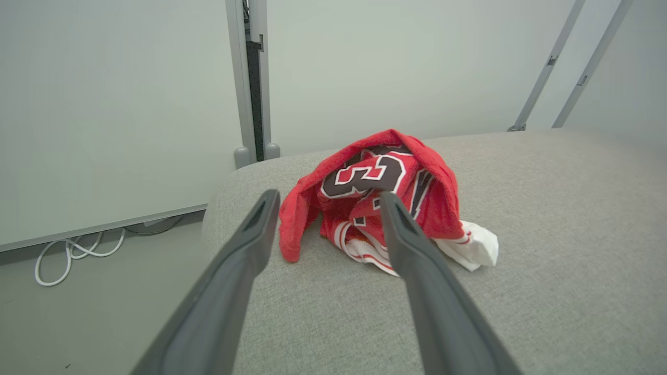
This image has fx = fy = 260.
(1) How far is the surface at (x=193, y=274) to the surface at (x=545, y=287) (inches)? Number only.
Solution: 26.4
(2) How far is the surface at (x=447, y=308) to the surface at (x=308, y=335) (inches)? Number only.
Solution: 6.5
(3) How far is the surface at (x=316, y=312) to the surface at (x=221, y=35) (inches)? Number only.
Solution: 21.0
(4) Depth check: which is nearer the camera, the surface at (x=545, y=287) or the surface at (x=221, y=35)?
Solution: surface at (x=545, y=287)
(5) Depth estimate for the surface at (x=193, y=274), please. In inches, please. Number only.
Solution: 24.1
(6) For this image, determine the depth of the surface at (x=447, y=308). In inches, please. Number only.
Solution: 2.4
